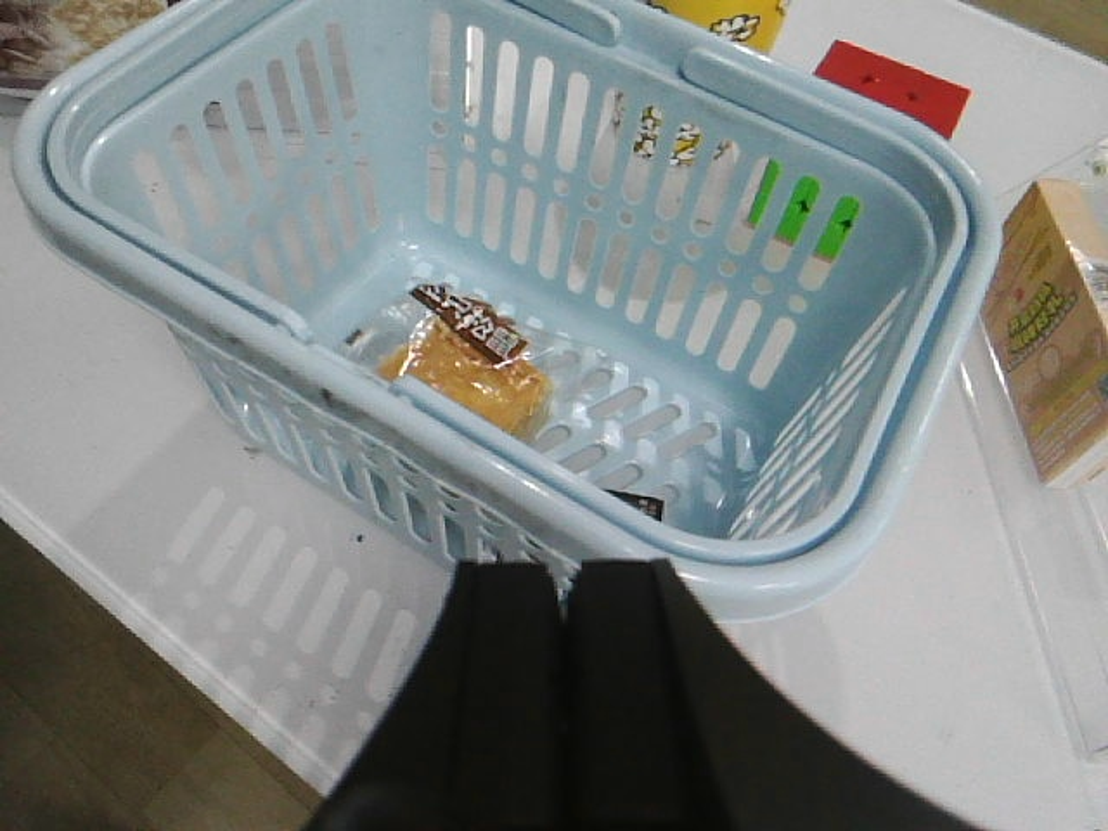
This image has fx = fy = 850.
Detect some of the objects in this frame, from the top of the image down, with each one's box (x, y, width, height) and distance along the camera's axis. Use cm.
- light blue plastic basket: [16, 0, 981, 616], 40.3 cm
- red box: [815, 40, 156, 98], 50.8 cm
- clear plastic tray: [963, 142, 145, 620], 45.6 cm
- brown cardboard box: [983, 180, 125, 306], 46.8 cm
- packaged brown snack: [346, 284, 227, 154], 41.3 cm

